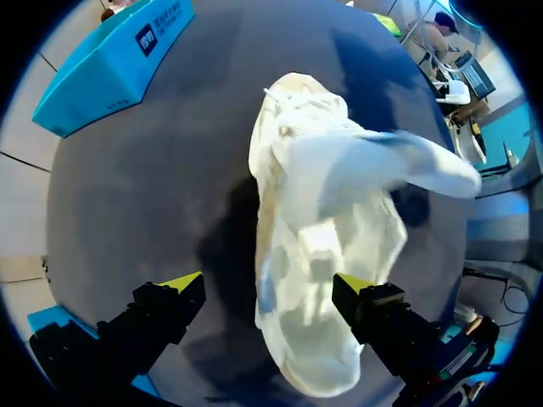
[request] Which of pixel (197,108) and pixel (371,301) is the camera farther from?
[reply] Pixel (197,108).
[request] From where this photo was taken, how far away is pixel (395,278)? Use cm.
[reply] About 18.8 cm.
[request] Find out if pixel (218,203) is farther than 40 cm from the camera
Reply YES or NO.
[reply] NO.
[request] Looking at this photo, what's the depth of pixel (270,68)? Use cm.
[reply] About 21.2 cm.
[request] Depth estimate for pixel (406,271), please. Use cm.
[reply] About 19.0 cm.
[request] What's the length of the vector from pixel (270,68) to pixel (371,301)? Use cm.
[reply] About 29.7 cm.
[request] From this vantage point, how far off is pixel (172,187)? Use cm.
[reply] About 18.5 cm.
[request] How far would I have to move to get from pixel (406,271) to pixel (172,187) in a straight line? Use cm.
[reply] About 32.9 cm.
